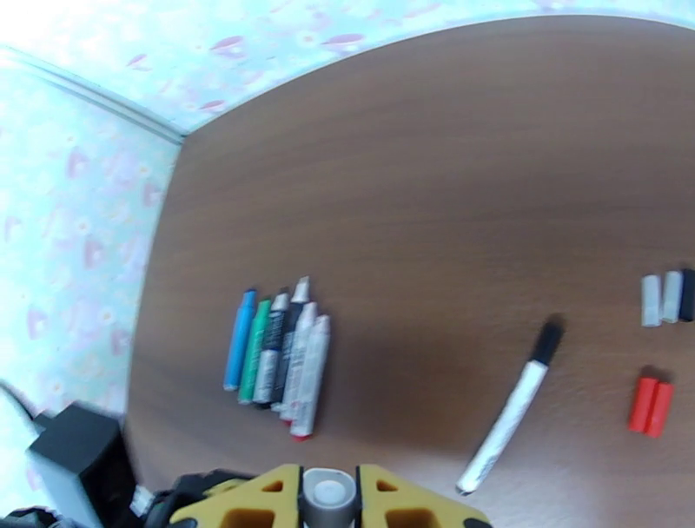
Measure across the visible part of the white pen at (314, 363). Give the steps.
Real size: about 12.6 cm
Opposite edges: (299, 441), (324, 315)
Size in the image = sqrt((324 - 299)^2 + (441 - 315)^2) = 128 px
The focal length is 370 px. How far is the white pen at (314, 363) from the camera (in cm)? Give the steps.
Depth = focal length * real size / size in the image = 370 * 12.6 / 128 = 36.4 cm
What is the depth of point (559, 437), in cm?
21.6
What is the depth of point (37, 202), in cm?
48.6
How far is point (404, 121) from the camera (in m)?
0.360
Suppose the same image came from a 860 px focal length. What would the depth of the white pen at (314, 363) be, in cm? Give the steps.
Depth = focal length * real size / size in the image = 860 * 12.6 / 128 = 84.7 cm
